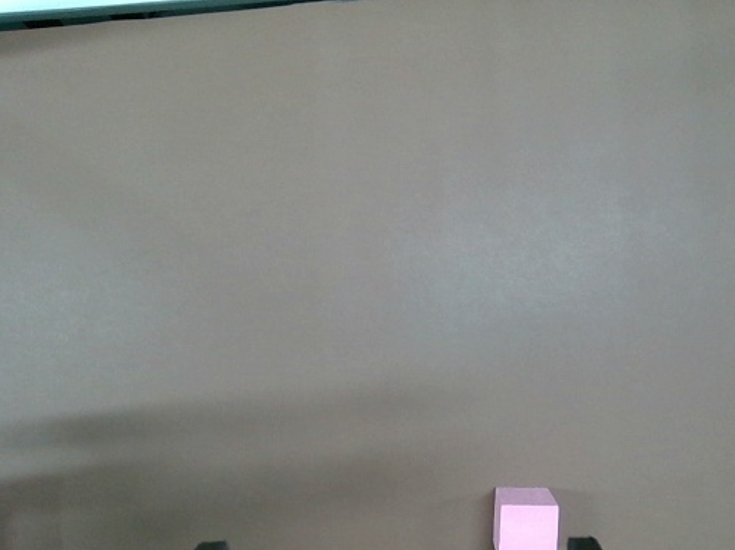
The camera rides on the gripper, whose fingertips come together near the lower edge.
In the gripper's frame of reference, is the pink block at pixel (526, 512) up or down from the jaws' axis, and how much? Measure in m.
Down by 0.165 m.
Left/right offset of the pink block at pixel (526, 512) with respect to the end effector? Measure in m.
Right by 0.103 m.
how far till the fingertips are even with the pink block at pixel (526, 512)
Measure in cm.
40.0 cm.
